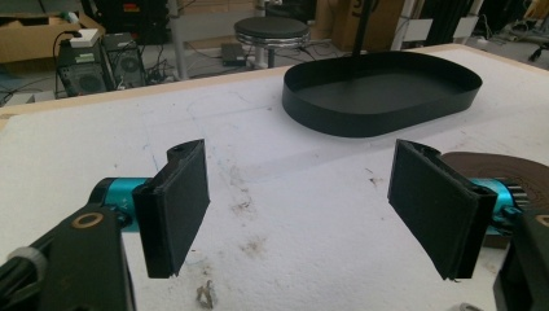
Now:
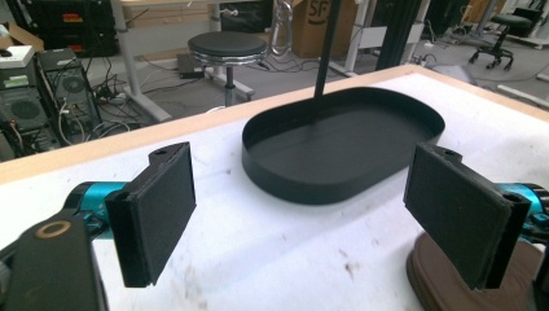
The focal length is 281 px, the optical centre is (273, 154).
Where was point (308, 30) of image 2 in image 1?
[351, 22]
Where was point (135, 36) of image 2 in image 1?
[185, 22]
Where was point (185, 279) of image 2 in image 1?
[231, 172]
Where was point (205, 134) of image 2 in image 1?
[249, 82]
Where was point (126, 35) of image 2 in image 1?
[177, 21]
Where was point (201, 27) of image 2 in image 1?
[246, 16]
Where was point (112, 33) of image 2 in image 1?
[164, 22]
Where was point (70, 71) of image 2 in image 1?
[128, 52]
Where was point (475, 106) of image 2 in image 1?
[522, 78]
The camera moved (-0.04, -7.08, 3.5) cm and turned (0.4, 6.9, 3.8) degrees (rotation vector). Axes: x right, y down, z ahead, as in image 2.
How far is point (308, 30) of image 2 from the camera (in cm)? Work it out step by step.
Match in image 1: (351, 22)
Lens distortion: small
Without the rotation = (351, 22) rotated by (-0.4, -6.9, -3.8) degrees = (307, 24)
Disparity in y = 24 - 30 = -6 px, too small to triangulate
Depth by eye ~ 243.7 cm
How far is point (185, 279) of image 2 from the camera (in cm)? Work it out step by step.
Match in image 1: (231, 172)
Lens distortion: small
Without the rotation = (231, 172) rotated by (-0.4, -6.9, -3.8) degrees = (197, 178)
Disparity in y = 178 - 279 = -101 px
Pixels from centre = 178 - 154 = 24 px
Depth = (focal length * move down - pixels from centre * move ahead) / disparity = (281 * (-7.08) - 24 * 3.5) / (-101) = (-1989.48 - 84) / (-101) = -2073.48 / (-101) = 20.5 cm
